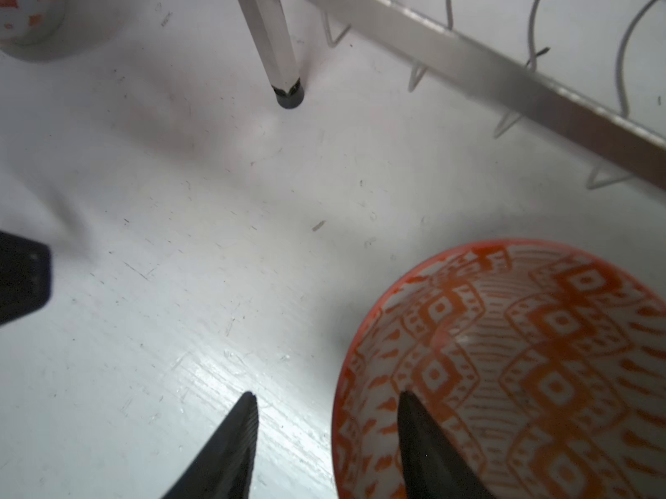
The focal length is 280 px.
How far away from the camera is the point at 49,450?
0.489ft

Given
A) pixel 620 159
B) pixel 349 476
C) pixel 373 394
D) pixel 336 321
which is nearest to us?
pixel 620 159

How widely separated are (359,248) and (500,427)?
0.334 ft

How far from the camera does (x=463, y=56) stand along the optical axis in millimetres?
71

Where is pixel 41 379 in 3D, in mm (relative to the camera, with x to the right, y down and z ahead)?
(-161, 67, 153)

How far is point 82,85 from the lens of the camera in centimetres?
17.0

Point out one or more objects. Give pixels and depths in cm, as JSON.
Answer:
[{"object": "orange-red patterned bowl", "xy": [557, 367], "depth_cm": 12.6}]

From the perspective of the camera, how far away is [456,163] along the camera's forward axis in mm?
149

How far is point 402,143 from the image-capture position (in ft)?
0.499

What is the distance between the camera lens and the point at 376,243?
0.485 feet

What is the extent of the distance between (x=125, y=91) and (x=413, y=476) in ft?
0.753

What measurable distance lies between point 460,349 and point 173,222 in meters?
0.164

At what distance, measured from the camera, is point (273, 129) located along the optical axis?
0.158 metres

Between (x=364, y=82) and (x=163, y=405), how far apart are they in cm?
19.7

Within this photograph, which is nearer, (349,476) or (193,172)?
(349,476)

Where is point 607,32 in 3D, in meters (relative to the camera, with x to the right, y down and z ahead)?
(0.147, -0.109, 0.151)

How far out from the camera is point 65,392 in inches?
5.97

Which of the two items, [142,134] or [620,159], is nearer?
[620,159]
